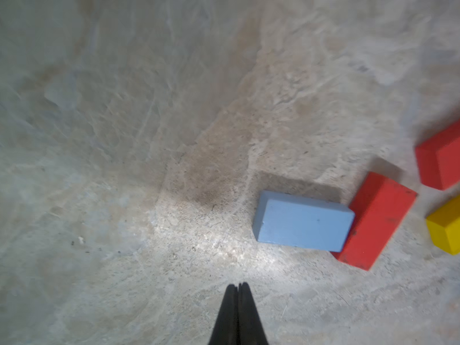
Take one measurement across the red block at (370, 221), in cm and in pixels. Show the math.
Physical span ≈ 5.9 cm
Edges: (346, 263), (395, 181)
Apparent span = sqrt((395 - 346)^2 + (263 - 181)^2) = 96 px
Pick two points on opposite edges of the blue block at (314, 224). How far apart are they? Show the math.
Physical span ≈ 6.2 cm
Edges: (255, 214), (348, 231)
Apparent span = sqrt((348 - 255)^2 + (231 - 214)^2) = 95 px
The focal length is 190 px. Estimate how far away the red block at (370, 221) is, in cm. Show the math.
Depth = focal length * physical span / apparent span = 190 * 5.9 / 96 = 11.7 cm
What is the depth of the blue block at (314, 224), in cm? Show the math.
Depth = focal length * physical span / apparent span = 190 * 6.2 / 95 = 12.4 cm
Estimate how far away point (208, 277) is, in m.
0.138
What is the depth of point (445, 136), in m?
0.122
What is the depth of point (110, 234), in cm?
12.0
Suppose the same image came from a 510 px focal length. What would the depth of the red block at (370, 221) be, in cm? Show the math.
Depth = focal length * physical span / apparent span = 510 * 5.9 / 96 = 31.3 cm
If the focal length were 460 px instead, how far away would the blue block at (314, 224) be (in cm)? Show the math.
Depth = focal length * physical span / apparent span = 460 * 6.2 / 95 = 30.0 cm
